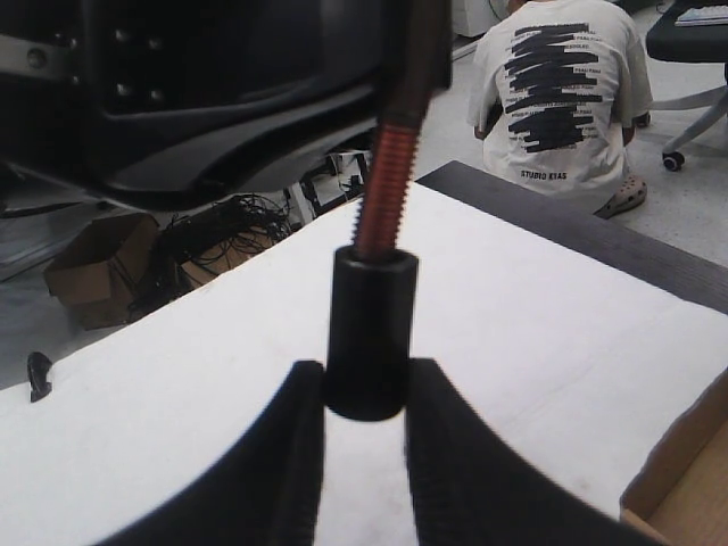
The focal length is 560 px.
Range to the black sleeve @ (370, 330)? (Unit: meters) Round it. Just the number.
0.11
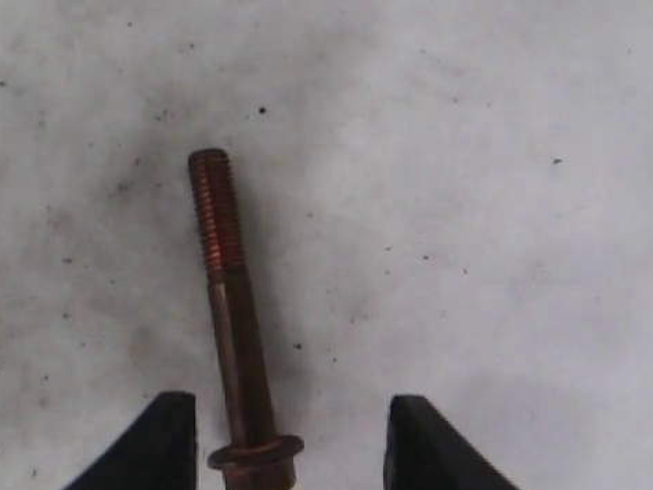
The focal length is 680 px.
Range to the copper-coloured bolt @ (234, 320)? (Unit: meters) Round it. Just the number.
0.14
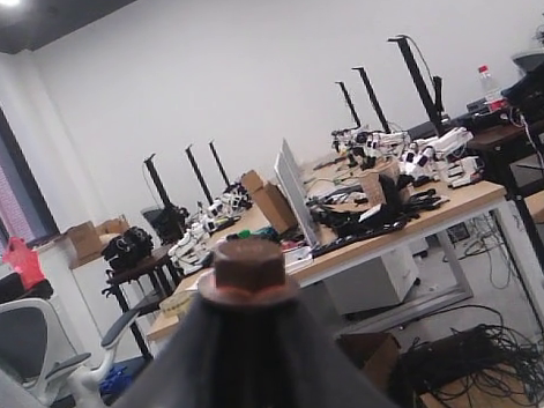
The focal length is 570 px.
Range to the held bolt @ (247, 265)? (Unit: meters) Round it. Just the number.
0.11
